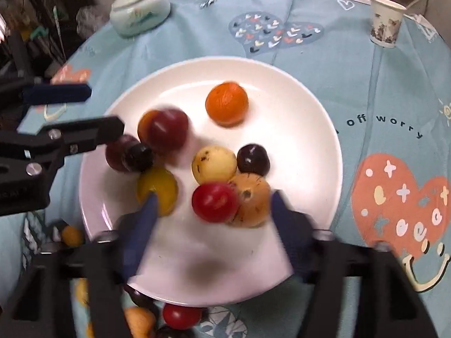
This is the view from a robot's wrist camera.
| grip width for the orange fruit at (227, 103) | 4.2 centimeters |
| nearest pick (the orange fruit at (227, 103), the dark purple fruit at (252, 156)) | the dark purple fruit |
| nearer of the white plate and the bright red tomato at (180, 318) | the bright red tomato |
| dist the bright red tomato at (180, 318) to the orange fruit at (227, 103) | 19.1 centimeters |
